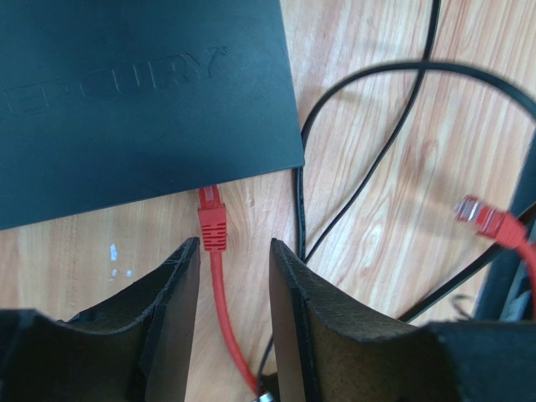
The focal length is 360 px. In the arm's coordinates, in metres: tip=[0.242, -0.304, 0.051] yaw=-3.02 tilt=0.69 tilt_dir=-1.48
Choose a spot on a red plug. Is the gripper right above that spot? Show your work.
Red plug: at (211, 219)
Where the gripper would land: (233, 225)
Gap right in the picture ≈ -0.010 m
Gap up in the picture ≈ 0.007 m
Picture right, in the arm's axes = (cos(yaw), sin(yaw)) = (cos(-3.02), sin(-3.02)) = (-0.993, -0.121)
Picture up, in the arm's axes = (-sin(yaw), cos(yaw)) = (0.121, -0.993)
Move = gap right × picture right + gap up × picture up = -0.010 × (-0.993, -0.121) + 0.007 × (0.121, -0.993) = (0.011, -0.006) m
Target = tip + move = (0.242, -0.304) + (0.011, -0.006) = (0.253, -0.310) m
Length of the move = √(0.011² + (-0.006)²) = 0.013 m
Lined up (within 0.02 m)? 0.013 < 0.02, so yes
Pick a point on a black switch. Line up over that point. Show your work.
Black switch: at (91, 100)
Where the gripper would land: (233, 225)
Gap right in the picture ≈ -0.058 m
Gap up in the picture ≈ 0.060 m
Picture right, in the arm's axes = (cos(yaw), sin(yaw)) = (cos(-3.02), sin(-3.02)) = (-0.993, -0.121)
Picture up, in the arm's axes = (-sin(yaw), cos(yaw)) = (0.121, -0.993)
Move = gap right × picture right + gap up × picture up = -0.058 × (-0.993, -0.121) + 0.060 × (0.121, -0.993) = (0.065, -0.053) m
Target = tip + move = (0.242, -0.304) + (0.065, -0.053) = (0.307, -0.357) m
Length of the move = √(0.065² + (-0.053)²) = 0.084 m
Lined up before the move (within 0.02 m)? 0.084 ≥ 0.02, so no
